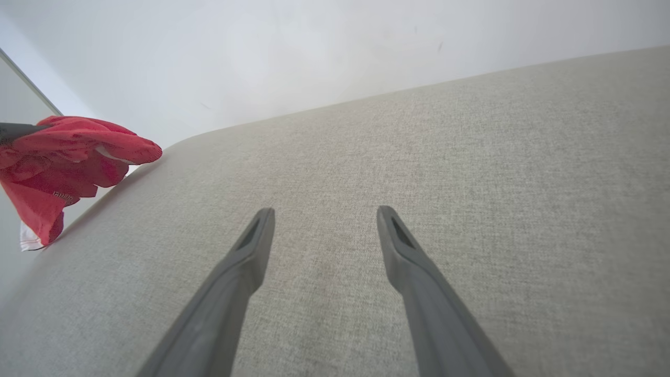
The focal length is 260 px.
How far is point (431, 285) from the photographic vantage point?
0.07 metres

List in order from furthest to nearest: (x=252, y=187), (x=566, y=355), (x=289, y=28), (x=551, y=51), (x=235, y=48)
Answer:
(x=235, y=48) > (x=289, y=28) > (x=551, y=51) > (x=252, y=187) > (x=566, y=355)

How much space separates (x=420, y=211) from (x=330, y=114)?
0.20 m

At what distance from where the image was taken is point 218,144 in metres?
0.37

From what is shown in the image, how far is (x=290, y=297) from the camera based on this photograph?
13.5cm

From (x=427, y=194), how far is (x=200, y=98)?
683 mm

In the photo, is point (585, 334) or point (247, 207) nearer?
point (585, 334)

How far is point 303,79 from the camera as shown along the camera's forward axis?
20.32 inches

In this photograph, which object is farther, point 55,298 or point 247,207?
point 55,298

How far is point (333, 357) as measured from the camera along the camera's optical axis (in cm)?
10.8

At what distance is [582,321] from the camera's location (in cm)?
8.6

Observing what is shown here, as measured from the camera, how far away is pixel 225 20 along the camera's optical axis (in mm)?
488

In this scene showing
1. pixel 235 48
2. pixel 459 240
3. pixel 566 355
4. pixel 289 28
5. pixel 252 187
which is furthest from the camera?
pixel 235 48

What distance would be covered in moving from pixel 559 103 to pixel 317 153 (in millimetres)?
185

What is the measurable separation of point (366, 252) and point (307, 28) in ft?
1.54

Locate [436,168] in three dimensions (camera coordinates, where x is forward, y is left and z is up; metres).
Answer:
(0.165, -0.065, 0.026)

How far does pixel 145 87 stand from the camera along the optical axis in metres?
0.68

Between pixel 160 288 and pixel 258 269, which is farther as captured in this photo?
pixel 160 288

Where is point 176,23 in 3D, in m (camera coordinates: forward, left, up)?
(0.527, 0.337, 0.391)

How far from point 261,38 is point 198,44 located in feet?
0.54

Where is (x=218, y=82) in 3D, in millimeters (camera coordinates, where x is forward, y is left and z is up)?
(591, 273, 291)

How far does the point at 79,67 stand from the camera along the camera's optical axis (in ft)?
2.32

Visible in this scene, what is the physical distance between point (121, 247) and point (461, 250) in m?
0.29
